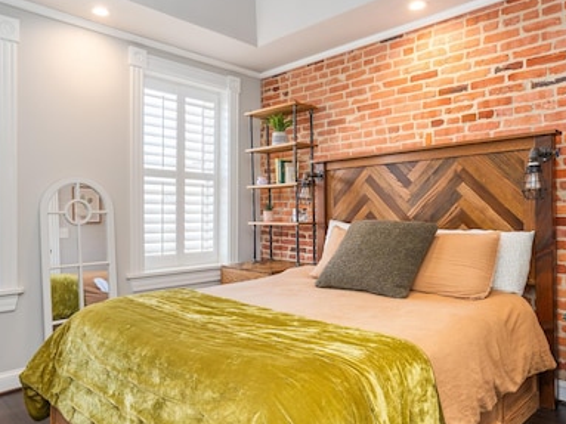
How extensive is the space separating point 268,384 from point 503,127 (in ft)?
8.15

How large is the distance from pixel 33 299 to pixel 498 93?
136 inches

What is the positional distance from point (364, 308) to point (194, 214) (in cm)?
232

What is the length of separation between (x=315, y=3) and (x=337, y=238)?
67.9 inches

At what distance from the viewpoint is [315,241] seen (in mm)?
3976

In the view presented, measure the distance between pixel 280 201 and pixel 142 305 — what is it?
8.07ft

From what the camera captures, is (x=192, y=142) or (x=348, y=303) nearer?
(x=348, y=303)

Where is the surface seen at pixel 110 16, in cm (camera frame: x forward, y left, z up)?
(324, 127, 142)

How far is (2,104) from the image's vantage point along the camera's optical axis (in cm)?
291

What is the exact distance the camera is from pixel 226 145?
4.36 meters

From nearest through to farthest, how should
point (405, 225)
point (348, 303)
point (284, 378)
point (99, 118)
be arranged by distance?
point (284, 378)
point (348, 303)
point (405, 225)
point (99, 118)

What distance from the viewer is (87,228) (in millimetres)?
3325

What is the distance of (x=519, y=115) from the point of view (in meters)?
2.91

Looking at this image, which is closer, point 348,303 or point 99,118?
point 348,303

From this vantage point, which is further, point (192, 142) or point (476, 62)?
point (192, 142)

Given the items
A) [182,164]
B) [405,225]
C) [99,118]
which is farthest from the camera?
[182,164]

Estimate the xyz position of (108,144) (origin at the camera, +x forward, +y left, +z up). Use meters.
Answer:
(3.46, 1.37, 0.53)

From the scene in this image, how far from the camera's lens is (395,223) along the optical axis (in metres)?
2.80

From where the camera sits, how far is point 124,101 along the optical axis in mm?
3555

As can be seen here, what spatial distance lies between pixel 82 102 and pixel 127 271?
1.34 m

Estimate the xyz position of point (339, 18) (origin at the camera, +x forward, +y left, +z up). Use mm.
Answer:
(3257, -403, 1403)

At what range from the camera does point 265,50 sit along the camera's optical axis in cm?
394

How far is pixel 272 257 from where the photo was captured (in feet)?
14.9
